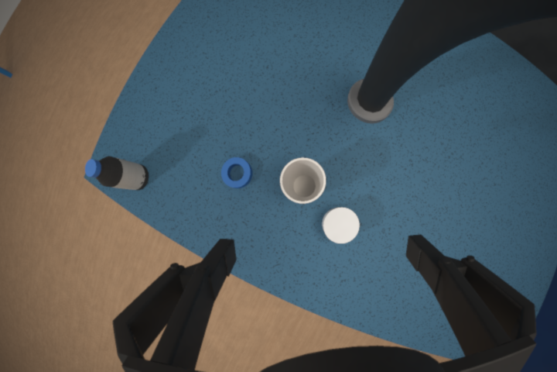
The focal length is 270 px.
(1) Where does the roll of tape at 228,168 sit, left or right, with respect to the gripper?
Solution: Left
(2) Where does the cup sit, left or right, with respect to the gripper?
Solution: Left
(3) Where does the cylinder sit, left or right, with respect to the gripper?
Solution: Right
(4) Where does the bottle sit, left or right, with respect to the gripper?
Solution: Left
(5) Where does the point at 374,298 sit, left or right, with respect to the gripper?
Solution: Right
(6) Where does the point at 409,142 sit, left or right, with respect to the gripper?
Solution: Right
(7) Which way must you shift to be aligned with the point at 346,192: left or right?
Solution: Right
